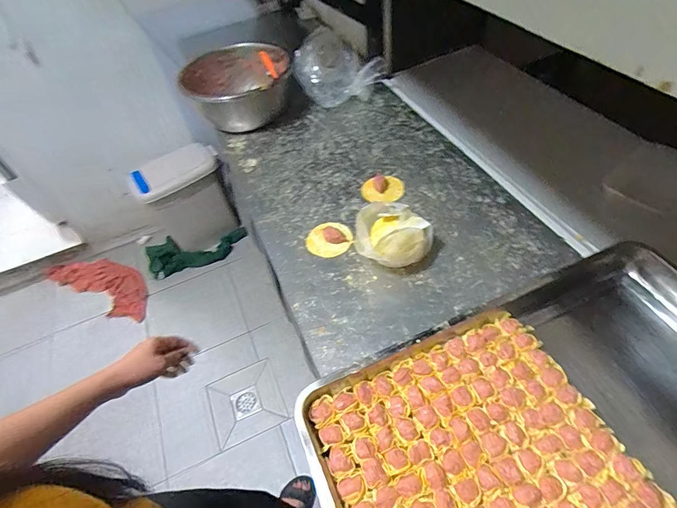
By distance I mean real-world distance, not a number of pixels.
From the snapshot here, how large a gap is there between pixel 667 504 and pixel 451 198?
0.535 m

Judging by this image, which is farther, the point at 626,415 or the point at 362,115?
the point at 362,115

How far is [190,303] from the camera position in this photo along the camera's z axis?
1.685m

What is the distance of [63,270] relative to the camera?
71.05 inches

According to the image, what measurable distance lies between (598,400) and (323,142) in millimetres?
734

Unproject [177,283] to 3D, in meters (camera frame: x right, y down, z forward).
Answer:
(-0.724, 0.134, 1.730)

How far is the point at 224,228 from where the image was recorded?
72.43 inches

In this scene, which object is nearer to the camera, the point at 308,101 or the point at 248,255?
the point at 308,101

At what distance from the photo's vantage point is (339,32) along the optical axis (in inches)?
38.00

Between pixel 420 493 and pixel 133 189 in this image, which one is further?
pixel 133 189

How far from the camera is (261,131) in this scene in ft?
3.219

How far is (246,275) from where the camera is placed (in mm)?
1698

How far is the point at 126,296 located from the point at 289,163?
48.39 inches

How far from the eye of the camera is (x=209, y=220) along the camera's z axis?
1.846m

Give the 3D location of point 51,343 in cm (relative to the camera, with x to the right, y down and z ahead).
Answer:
(-121.1, 37.8, 162.3)

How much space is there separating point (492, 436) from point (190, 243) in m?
1.715

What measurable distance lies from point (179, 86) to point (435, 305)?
0.888 metres

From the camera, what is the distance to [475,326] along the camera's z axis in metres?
0.560

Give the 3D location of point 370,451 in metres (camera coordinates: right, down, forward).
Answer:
(0.039, 0.243, 0.473)

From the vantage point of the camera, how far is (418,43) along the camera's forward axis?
98.0 centimetres

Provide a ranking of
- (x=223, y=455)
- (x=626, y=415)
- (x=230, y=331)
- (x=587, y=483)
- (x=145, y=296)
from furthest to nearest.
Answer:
(x=145, y=296)
(x=230, y=331)
(x=223, y=455)
(x=626, y=415)
(x=587, y=483)

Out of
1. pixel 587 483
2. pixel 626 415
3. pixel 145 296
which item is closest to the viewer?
pixel 587 483

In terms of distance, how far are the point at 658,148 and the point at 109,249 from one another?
6.843ft
